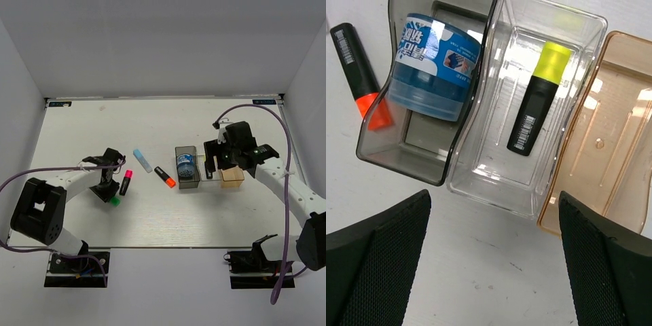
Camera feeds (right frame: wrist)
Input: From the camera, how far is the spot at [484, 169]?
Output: 28.1 centimeters
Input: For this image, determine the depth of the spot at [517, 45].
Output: 25.4 centimeters
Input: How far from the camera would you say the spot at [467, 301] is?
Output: 31.3 centimeters
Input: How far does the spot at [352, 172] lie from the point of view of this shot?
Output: 30.7 centimeters
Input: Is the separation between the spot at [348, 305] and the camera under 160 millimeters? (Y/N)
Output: Y
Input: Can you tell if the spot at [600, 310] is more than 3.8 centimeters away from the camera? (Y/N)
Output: Y
